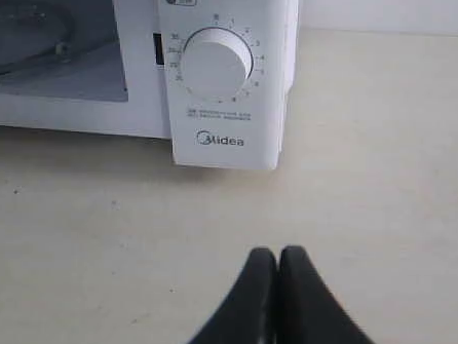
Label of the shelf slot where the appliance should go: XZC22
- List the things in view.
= In view are a white Midea appliance with a round dial, a pale surface and dark gripper fingers.
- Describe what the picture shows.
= The lower part of a white appliance with a round dial sits on a pale surface, with dark gripper fingers at the bottom of the view.
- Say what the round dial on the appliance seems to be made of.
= The round dial seems to be made of plastic.
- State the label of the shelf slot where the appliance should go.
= The appliance should go in the shelf slot labelled XZC22.
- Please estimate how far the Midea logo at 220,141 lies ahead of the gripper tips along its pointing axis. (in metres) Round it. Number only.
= 0.25
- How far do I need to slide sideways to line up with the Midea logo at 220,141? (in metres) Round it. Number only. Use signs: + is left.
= +0.04
